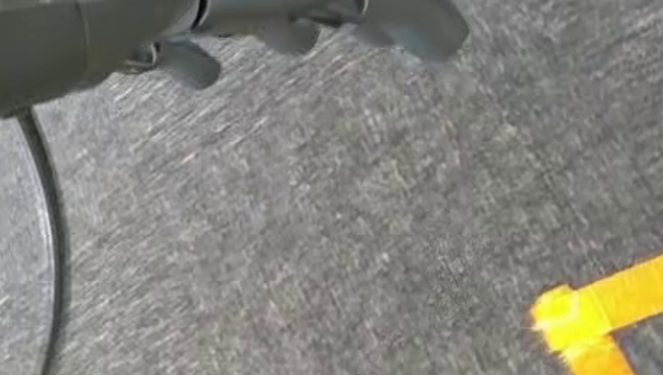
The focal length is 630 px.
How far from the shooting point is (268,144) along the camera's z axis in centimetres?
77.7

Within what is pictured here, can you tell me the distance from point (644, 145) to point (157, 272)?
0.573m

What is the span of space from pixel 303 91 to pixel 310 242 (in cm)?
18.7

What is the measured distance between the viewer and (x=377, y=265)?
0.718m

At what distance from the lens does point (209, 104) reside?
80.9 cm

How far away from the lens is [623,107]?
684 millimetres

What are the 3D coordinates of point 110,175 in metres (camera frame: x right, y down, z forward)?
(-0.303, -0.016, 0.827)

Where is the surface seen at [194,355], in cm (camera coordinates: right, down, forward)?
(-17.1, 20.9, 75.3)

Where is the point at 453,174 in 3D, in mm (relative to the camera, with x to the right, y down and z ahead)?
(133, -14, 714)

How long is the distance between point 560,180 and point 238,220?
368 mm

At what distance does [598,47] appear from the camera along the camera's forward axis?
2.304 ft

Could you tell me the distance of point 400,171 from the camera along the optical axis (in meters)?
0.730

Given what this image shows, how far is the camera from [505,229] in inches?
27.13

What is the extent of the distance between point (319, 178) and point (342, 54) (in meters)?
0.155

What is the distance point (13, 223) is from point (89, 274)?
0.152 m

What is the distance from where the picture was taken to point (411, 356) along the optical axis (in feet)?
2.261

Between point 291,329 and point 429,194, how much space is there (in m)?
0.222

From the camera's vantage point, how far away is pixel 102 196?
82.5 centimetres
